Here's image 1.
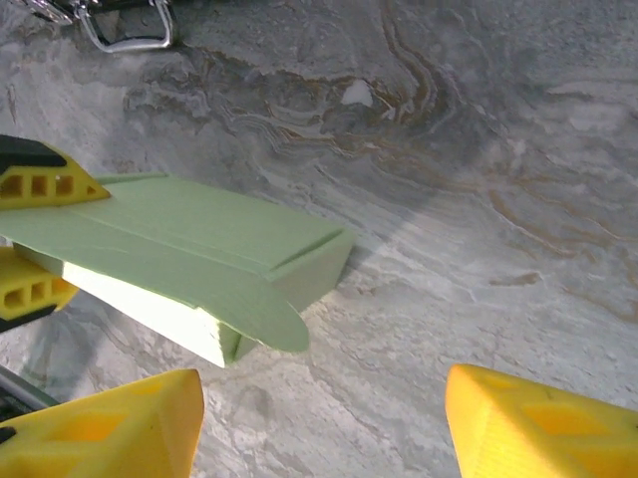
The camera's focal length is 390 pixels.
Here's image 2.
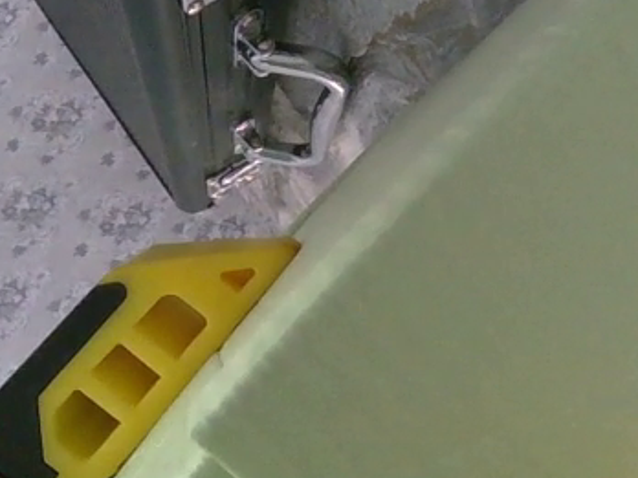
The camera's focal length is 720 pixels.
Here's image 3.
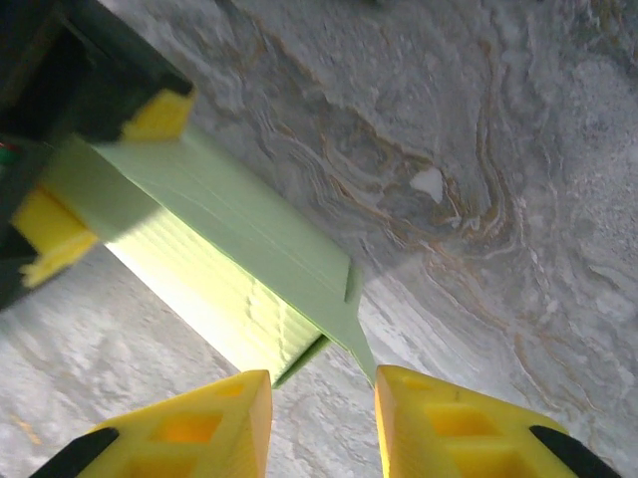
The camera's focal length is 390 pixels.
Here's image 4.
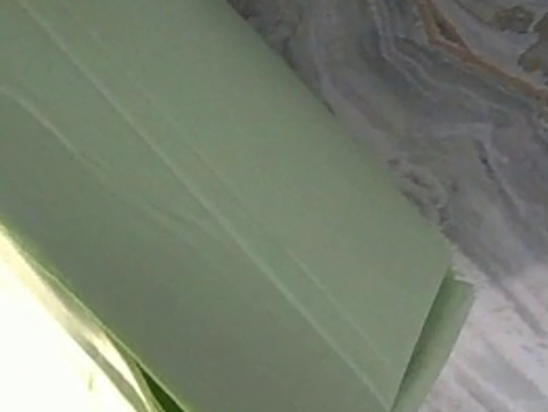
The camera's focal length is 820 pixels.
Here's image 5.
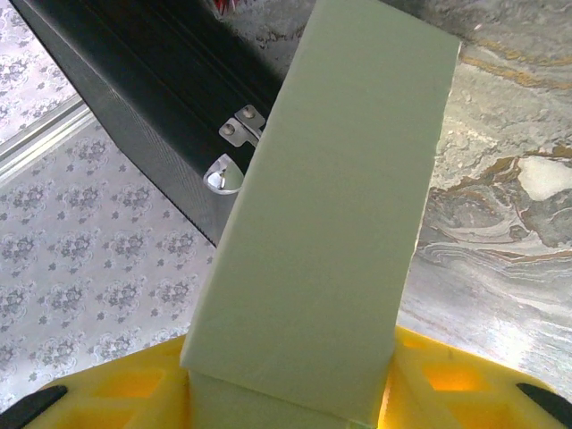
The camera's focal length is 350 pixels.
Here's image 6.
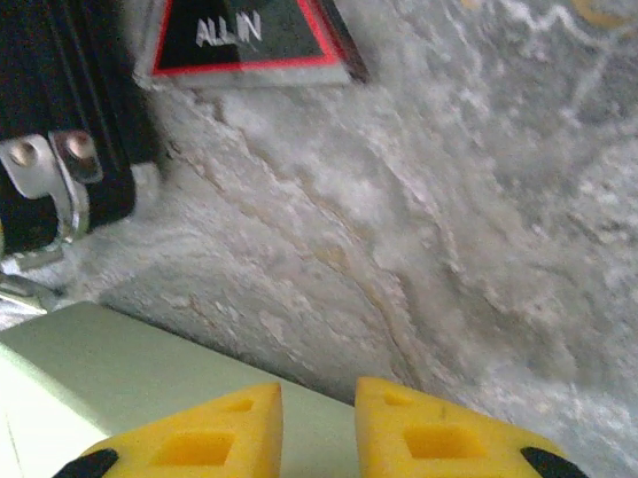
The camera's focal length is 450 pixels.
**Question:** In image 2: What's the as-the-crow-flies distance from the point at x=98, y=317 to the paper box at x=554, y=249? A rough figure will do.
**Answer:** Roughly 9 centimetres.

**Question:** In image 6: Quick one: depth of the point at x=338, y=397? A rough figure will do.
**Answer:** Roughly 13 centimetres.

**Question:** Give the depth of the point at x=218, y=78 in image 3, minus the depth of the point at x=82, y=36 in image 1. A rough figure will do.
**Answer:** -15 centimetres.

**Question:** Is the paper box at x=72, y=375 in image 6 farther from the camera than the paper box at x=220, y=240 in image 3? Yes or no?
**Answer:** Yes.

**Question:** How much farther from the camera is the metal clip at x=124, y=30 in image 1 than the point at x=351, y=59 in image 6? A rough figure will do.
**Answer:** 27 centimetres.

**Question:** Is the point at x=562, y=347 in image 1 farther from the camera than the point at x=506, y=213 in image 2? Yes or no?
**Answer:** Yes.

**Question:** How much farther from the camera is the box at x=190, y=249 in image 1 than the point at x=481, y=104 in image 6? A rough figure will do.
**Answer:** 7 centimetres.

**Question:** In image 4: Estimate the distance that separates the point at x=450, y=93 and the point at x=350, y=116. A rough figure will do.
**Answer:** Roughly 3 centimetres.

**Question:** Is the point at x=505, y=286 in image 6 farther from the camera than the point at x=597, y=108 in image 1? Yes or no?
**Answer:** No.

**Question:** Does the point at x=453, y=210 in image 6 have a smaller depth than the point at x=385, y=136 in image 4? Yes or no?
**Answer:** Yes.

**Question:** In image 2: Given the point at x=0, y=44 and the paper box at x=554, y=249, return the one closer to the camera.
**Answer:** The paper box at x=554, y=249.

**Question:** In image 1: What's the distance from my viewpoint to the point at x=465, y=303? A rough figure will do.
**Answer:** Roughly 21 centimetres.

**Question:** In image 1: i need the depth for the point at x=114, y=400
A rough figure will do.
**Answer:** Roughly 7 centimetres.

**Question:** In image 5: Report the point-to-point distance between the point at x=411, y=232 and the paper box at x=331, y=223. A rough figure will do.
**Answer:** Roughly 2 centimetres.

